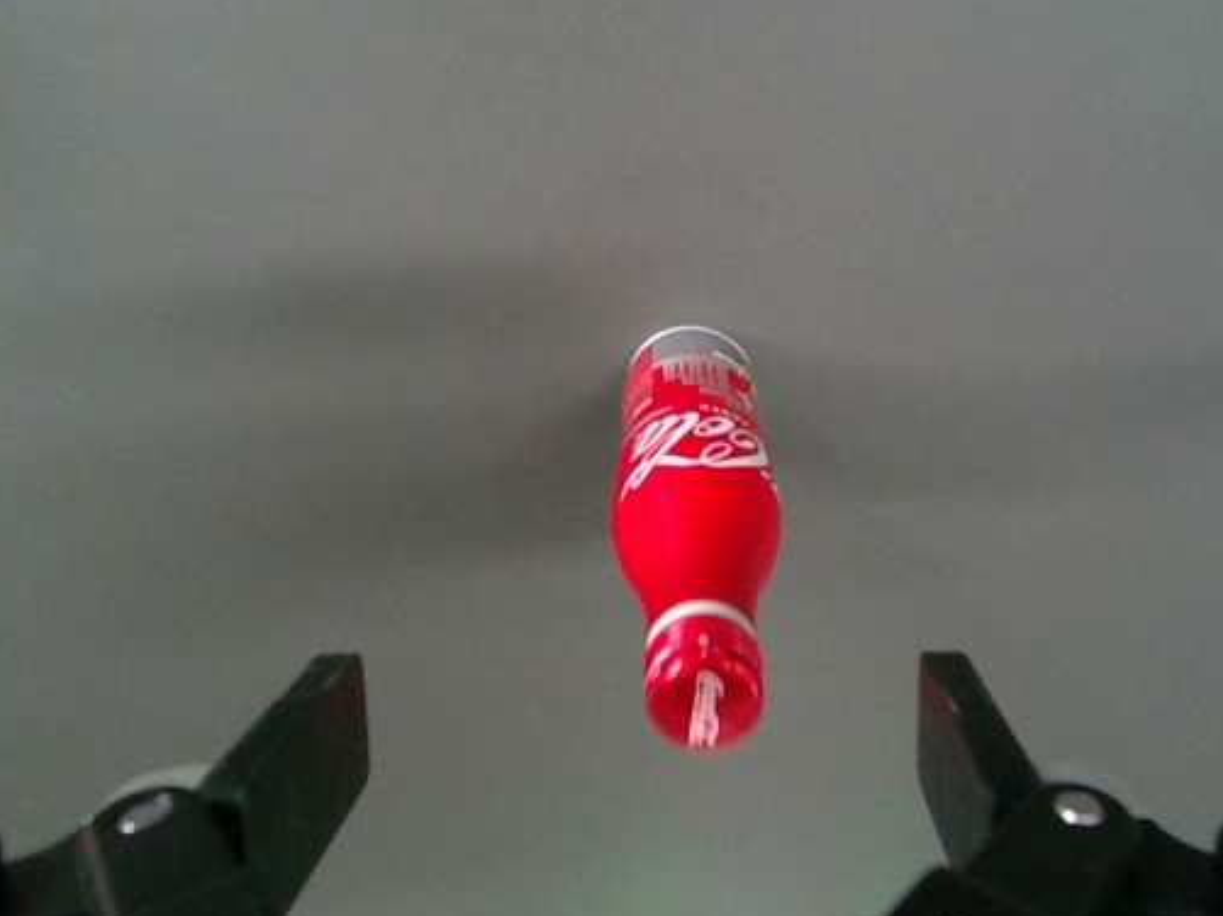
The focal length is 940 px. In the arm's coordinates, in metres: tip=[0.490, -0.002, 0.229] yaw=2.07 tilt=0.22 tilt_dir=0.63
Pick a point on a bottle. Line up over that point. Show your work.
Bottle: pixel (693, 515)
Spot straight below the gripper: (648, 288)
Offset right in the picture ≈ 0.012 m
Offset up in the picture ≈ -0.019 m
Picture right, in the arm's axes = (cos(yaw), sin(yaw)) = (cos(2.07), sin(2.07)) = (-0.479, 0.878)
Picture up, in the arm's axes = (-sin(yaw), cos(yaw)) = (-0.878, -0.479)
Move = offset right × picture right + offset up × picture up = 0.012 × (-0.479, 0.878) + (-0.019) × (-0.878, -0.479) = (0.011, 0.020) m
New position = tip + move = (0.490, -0.002) + (0.011, 0.020) = (0.501, 0.018) m
Distance to move = √(0.011² + 0.020²) = 0.023 m
Already lined up (within 0.02 m)? 0.023 ≥ 0.02, so no
